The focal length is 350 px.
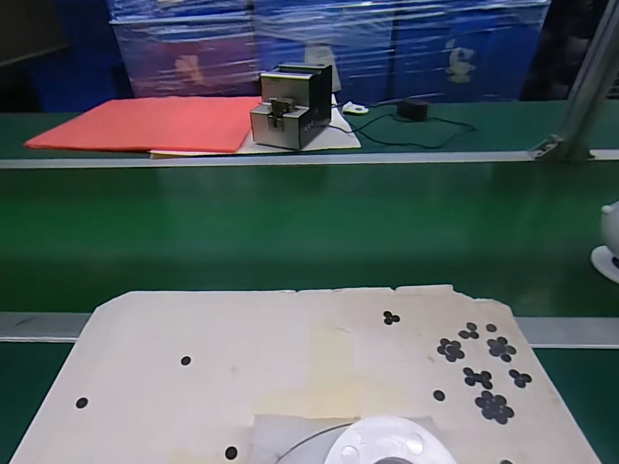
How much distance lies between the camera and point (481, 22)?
3.466ft

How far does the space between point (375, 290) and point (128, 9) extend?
1.08 m

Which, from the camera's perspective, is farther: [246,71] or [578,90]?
[246,71]

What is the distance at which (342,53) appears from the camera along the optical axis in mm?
1081

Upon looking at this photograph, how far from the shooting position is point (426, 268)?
1.16m

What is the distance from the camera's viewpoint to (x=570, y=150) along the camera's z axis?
2.425ft

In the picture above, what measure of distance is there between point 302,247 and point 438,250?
1.526ft

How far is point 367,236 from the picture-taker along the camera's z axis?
1.26m

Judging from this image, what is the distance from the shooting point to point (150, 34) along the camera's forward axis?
1030 mm

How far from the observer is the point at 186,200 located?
129.4cm

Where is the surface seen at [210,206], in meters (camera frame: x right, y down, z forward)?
(-0.381, -0.097, 1.325)

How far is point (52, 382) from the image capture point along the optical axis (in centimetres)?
34.7

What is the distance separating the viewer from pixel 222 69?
1.07m

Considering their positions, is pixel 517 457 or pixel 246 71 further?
pixel 246 71

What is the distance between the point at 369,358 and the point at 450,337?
3.78 inches

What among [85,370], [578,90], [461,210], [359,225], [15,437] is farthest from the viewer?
[359,225]

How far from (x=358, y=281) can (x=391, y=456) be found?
3.535 feet

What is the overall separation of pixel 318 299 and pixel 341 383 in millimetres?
103

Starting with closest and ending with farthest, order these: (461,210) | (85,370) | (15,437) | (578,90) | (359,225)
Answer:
(15,437), (85,370), (578,90), (461,210), (359,225)

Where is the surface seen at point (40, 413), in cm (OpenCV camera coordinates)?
(-26.0, 17.5, 32.2)

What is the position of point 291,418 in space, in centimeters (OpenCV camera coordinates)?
(-1.6, 15.5, 29.4)

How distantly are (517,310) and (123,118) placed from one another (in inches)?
46.73
